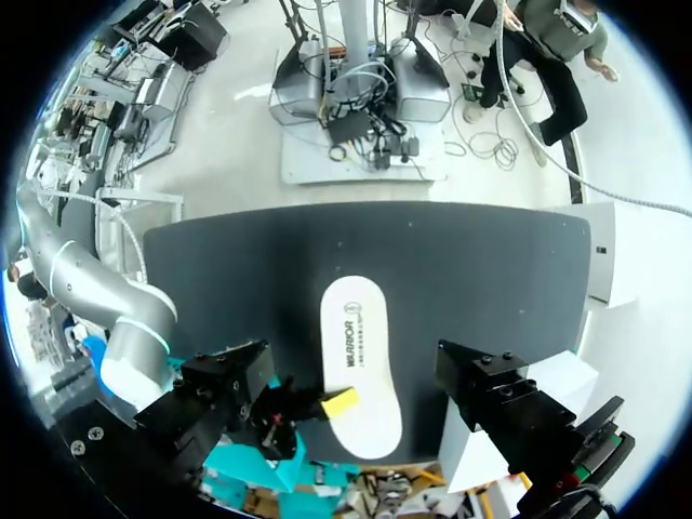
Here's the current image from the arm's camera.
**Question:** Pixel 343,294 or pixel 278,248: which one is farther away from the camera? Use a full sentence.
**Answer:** Between pixel 343,294 and pixel 278,248, the object deeper in the scene is pixel 278,248.

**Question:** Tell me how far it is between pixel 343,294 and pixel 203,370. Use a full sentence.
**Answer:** The segment joining pixel 343,294 and pixel 203,370 has a length of 166 mm.

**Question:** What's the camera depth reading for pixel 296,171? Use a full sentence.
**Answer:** Pixel 296,171 appears at a camera distance of 1028 mm.

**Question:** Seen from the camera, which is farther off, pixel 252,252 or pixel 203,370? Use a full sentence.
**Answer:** In this photo, of pixel 252,252 and pixel 203,370, the more distant one is pixel 252,252.

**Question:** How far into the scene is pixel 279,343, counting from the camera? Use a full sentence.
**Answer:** Along the camera's viewing axis, pixel 279,343 is 427 mm out.

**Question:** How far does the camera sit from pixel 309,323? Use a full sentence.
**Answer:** The estimated depth of pixel 309,323 from the camera is 415 mm.

